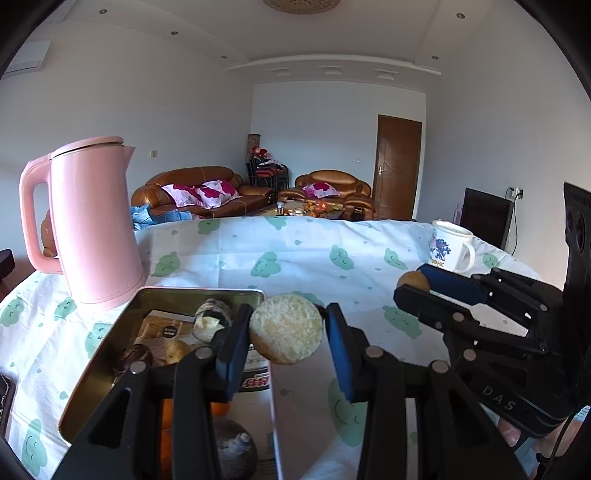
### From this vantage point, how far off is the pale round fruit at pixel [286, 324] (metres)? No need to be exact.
0.10

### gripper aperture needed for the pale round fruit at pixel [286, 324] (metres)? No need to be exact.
0.03

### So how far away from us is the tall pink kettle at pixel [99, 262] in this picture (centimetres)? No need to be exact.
22

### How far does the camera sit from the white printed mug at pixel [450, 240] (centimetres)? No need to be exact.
36

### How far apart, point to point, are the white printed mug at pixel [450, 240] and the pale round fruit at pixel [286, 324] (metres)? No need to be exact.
0.42

